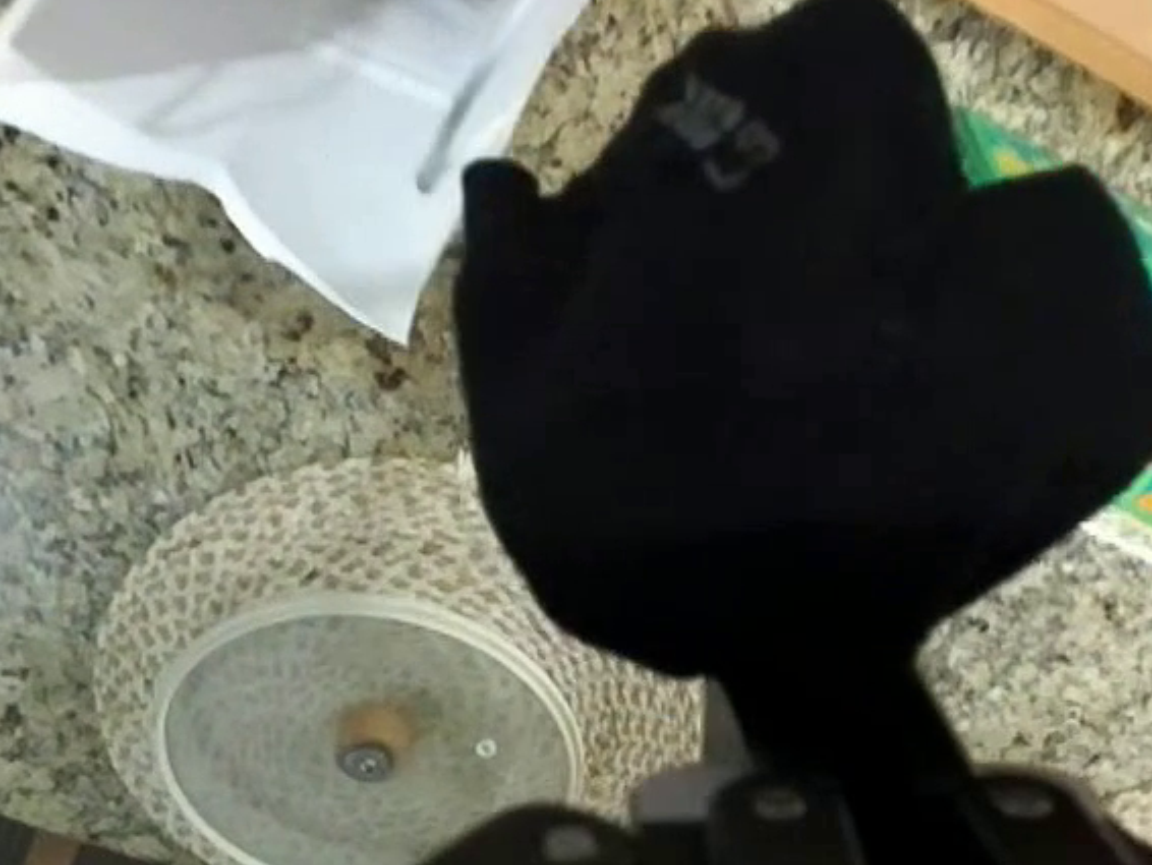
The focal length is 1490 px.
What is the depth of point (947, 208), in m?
0.143
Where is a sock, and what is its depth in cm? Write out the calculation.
Position in the image: (831, 363)
Endpoints: (496, 527), (1094, 179)
Size in pixels = √((1094 − 496)² + (527 − 179)²) = 692 px
Real size ≈ 6.6 cm
Distance from the camera = focal length × real size ÷ size in pixels = 1490 × 6.6 ÷ 692 = 14.2 cm
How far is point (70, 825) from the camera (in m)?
0.937
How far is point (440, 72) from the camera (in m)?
0.614
